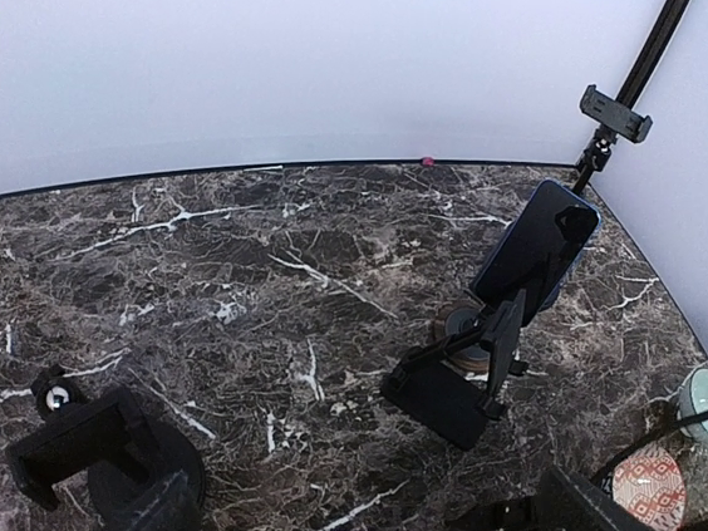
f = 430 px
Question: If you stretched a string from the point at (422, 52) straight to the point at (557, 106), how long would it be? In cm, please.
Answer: around 31.5 cm

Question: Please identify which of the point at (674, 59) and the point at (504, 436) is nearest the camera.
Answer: the point at (504, 436)

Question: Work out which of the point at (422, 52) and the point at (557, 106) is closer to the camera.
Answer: the point at (422, 52)

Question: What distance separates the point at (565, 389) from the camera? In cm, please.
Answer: around 46.2 cm

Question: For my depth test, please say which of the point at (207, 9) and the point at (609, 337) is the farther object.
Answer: the point at (609, 337)

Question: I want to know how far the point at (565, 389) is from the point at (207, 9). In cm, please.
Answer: around 63.6 cm

